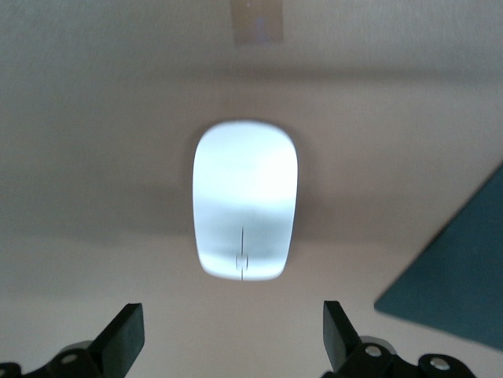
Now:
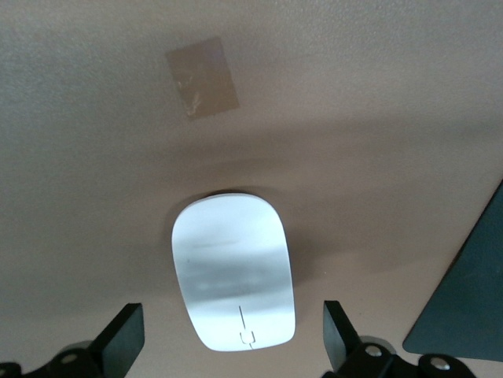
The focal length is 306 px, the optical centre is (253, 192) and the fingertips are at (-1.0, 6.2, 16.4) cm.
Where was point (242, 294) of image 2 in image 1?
[247, 219]
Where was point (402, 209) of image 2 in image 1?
[405, 175]
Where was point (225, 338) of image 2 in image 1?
[222, 259]
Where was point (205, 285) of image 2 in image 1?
[217, 203]
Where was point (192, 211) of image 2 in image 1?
[218, 133]
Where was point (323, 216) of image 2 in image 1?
[336, 168]
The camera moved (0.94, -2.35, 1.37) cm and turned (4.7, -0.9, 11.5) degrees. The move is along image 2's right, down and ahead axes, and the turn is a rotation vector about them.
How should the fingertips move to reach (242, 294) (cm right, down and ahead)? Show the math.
Same point in image 1: (247, 219)
Lens distortion: small
Corrected for the turn = (247, 219) rotated by (-4.7, 0.9, -11.5) degrees = (260, 245)
Disparity in y = 245 - 294 = -49 px
Pixels from centre = 245 - 192 = 53 px
Depth = (focal length · move down - pixels from centre · move ahead) / disparity = (306 · (-2.35) - 53 · 1.37) / (-49) = (-719.1 - 72.61) / (-49) = -791.71 / (-49) = 16.2 cm
Right of the camera = (x - centre x) · depth / focal length = (242 - 253) · 16.2 / 306 = -0.6 cm
Down from the camera = (y - centre y) · depth / focal length = (294 - 192) · 16.2 / 306 = 5.4 cm
Offset = (right, down, depth) - fingertips = (-0.6, 5.4, 16.2) - (-1.0, 6.2, 16.4) = (0.4, -0.8, -0.2) cm
Would the fingertips close on that exact spot? yes
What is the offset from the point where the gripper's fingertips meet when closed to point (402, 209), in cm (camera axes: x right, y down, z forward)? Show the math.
Same point in image 1: (405, 175)
Lens distortion: small
Corrected for the turn = (405, 175) rotated by (-4.7, 0.9, -11.5) degrees = (406, 169)
Disparity in y = 169 - 209 = -40 px
Pixels from centre = 169 - 192 = -23 px
Depth = (focal length · move down - pixels from centre · move ahead) / disparity = (306 · (-2.35) - (-23) · 1.37) / (-40) = (-719.1 - (-31.51)) / (-40) = -687.59 / (-40) = 17.2 cm
Right of the camera = (x - centre x) · depth / focal length = (402 - 253) · 17.2 / 306 = 8.4 cm
Down from the camera = (y - centre y) · depth / focal length = (209 - 192) · 17.2 / 306 = 1.0 cm
Offset = (right, down, depth) - fingertips = (8.4, 1.0, 17.2) - (-1.0, 6.2, 16.4) = (9.4, -5.2, 0.8) cm
Would the fingertips close on that exact spot? no
